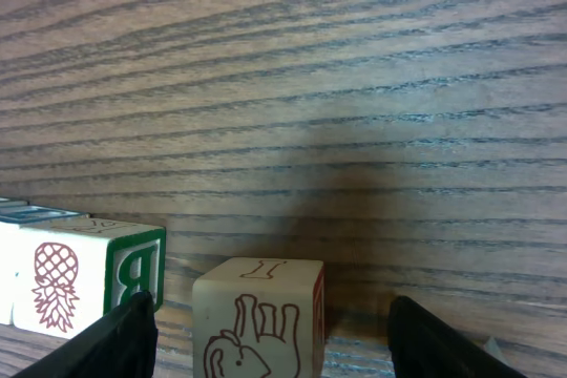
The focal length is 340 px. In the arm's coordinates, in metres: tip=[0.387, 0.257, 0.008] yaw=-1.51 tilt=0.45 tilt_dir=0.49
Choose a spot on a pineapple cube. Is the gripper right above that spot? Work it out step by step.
Pineapple cube: pixel (58, 279)
Going straight down, the gripper lands at: (280, 312)
Offset right in the image: about -0.060 m
Offset up in the image: about 0.009 m
Image right, in the arm's axes = (cos(yaw), sin(yaw)) = (cos(-1.51), sin(-1.51)) = (0.061, -0.998)
Image up, in the arm's axes = (-sin(yaw), cos(yaw)) = (0.998, 0.061)
Move = offset right * image right + offset up * image up = -0.060 * (0.061, -0.998) + 0.009 * (0.998, 0.061) = (0.005, 0.060) m
Goal = tip + move = (0.387, 0.257) + (0.005, 0.060) = (0.392, 0.317) m
Distance to move = sqrt(0.005^2 + 0.060^2) = 0.060 m
Lined up (within 0.02 m)? 0.060 >= 0.02, so no
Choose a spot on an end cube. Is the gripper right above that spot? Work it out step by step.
End cube: pixel (258, 315)
Going straight down, the gripper lands at: (280, 312)
Offset right in the image: about -0.002 m
Offset up in the image: about 0.004 m
Image right, in the arm's axes = (cos(yaw), sin(yaw)) = (cos(-1.51), sin(-1.51)) = (0.061, -0.998)
Image up, in the arm's axes = (-sin(yaw), cos(yaw)) = (0.998, 0.061)
Move = offset right * image right + offset up * image up = -0.002 * (0.061, -0.998) + 0.004 * (0.998, 0.061) = (0.004, 0.002) m
Goal = tip + move = (0.387, 0.257) + (0.004, 0.002) = (0.391, 0.259) m
Distance to move = sqrt(0.004^2 + 0.002^2) = 0.004 m
Lined up (within 0.02 m)? 0.004 < 0.02, so yes
